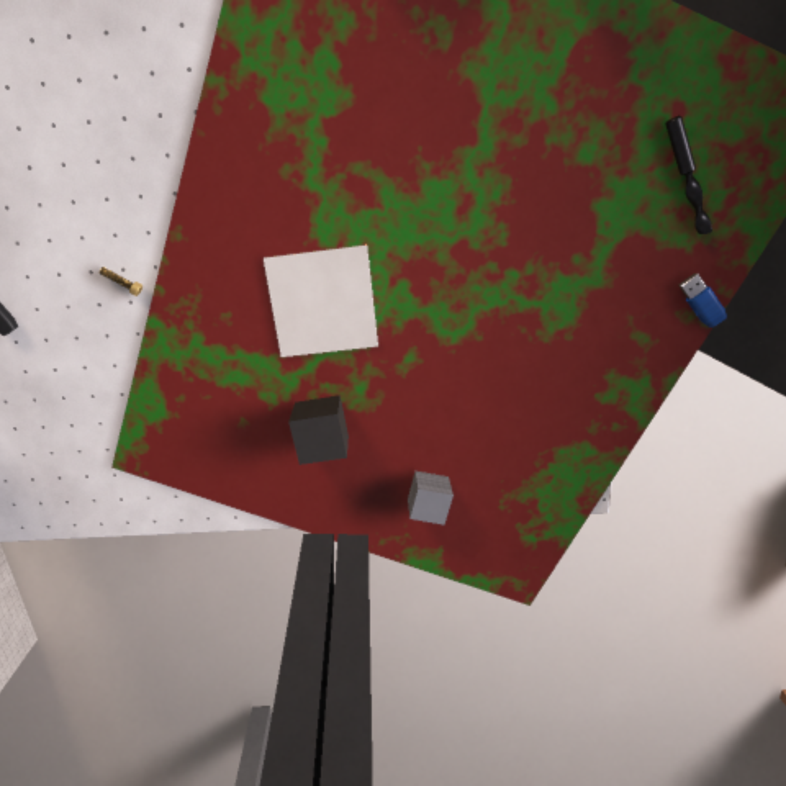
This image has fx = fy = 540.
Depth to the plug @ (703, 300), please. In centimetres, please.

35.8 centimetres

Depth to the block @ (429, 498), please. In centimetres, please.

40.2 centimetres

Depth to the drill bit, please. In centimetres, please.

33.1 centimetres

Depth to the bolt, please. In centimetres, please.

37.1 centimetres

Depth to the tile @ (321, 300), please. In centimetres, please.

37.4 centimetres

